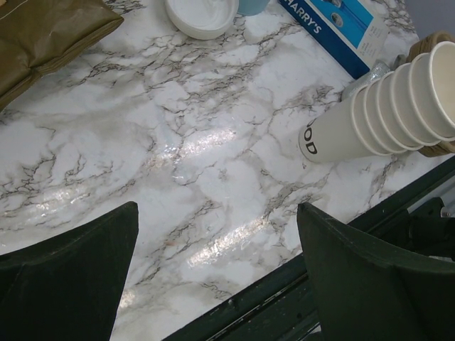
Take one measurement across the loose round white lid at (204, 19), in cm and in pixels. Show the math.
Physical size: about 7.9 cm
Edges: (170, 19), (232, 19)
Size in the image = 232 - 170 = 62 px
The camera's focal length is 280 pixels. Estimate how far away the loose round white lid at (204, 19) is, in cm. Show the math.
Depth = focal length * physical size / size in the image = 280 * 7.9 / 62 = 35.7 cm
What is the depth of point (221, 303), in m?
0.335
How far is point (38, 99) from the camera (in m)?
0.287
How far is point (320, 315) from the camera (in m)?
0.114
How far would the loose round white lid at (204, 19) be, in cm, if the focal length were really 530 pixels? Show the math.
Depth = focal length * physical size / size in the image = 530 * 7.9 / 62 = 67.5 cm
